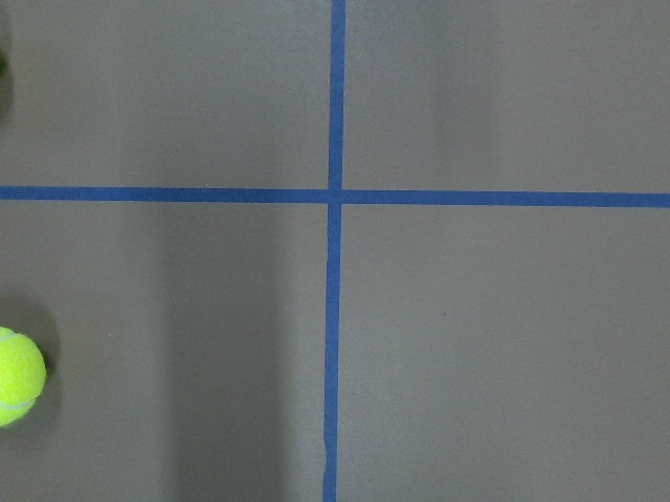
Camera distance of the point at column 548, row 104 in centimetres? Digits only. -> 34.1
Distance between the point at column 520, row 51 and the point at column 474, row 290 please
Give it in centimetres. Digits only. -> 17.2
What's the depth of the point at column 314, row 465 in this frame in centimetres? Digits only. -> 35.9
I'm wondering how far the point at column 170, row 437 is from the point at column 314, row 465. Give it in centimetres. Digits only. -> 11.0
